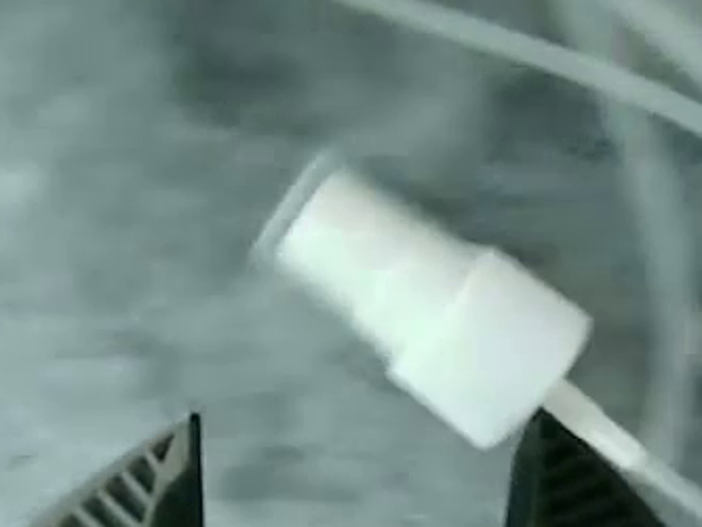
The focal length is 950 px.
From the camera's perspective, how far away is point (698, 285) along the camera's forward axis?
5.70 inches

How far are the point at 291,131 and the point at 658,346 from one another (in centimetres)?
6.5

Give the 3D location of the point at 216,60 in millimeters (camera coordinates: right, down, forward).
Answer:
(-19, -29, 137)

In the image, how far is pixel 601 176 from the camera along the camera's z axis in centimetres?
14.0

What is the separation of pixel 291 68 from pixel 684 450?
0.08 m

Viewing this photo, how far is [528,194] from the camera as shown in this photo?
0.465 feet

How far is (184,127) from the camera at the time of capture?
139 mm

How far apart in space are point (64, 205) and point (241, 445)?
0.151ft

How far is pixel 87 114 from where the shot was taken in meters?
0.14

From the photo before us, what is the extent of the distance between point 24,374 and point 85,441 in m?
0.01

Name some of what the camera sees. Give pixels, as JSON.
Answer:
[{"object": "spray tops", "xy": [435, 306]}]

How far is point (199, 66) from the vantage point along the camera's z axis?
0.14m

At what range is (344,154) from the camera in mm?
140

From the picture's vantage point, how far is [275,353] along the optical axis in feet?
0.48

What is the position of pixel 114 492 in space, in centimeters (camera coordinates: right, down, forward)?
(-2.9, 2.8, 11.3)
